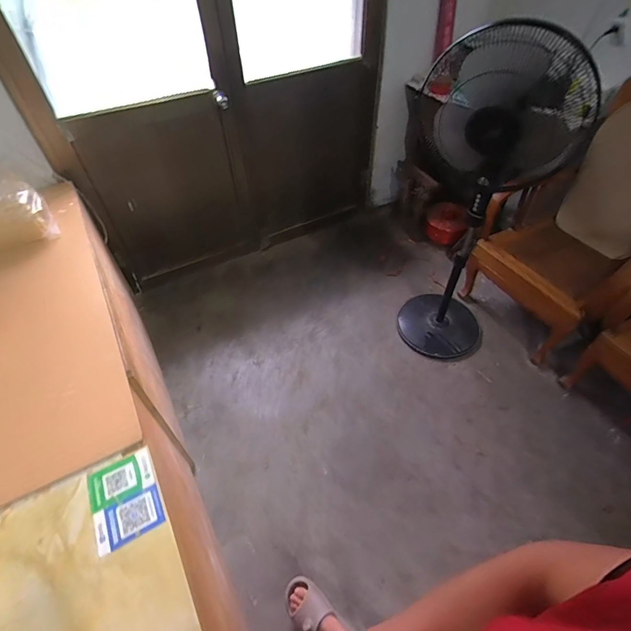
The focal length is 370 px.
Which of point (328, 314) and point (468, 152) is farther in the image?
point (328, 314)

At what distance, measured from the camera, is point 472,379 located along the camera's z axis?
5.331 feet

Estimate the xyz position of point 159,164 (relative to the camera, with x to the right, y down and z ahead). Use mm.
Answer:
(-735, -707, 1786)

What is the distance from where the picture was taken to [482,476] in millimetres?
1347

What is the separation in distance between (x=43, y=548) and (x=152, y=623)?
0.25 m

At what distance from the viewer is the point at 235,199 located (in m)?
1.93

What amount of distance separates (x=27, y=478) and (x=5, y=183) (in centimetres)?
96.1

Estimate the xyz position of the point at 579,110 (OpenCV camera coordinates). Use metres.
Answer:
(0.622, -0.482, 0.888)

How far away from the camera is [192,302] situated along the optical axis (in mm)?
2053

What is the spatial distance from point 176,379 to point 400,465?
1027mm

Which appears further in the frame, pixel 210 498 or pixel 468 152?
pixel 210 498

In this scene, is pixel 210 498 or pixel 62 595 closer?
pixel 62 595

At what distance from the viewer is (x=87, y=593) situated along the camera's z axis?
621 millimetres

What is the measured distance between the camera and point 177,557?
2.149ft

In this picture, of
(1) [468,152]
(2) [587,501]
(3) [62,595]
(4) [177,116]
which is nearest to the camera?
(3) [62,595]

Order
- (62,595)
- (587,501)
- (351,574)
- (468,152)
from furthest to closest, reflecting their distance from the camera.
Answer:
(587,501) → (351,574) → (468,152) → (62,595)

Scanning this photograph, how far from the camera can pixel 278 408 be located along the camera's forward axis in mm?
1641

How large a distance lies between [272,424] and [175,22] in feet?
5.29

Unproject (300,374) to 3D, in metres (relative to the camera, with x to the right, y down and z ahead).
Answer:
(-0.070, 0.279, 1.736)

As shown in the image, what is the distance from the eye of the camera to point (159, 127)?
5.533ft

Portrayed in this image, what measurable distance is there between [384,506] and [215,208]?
61.77 inches

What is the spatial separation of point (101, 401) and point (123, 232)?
1.23m

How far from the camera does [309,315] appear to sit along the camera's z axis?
1.88m
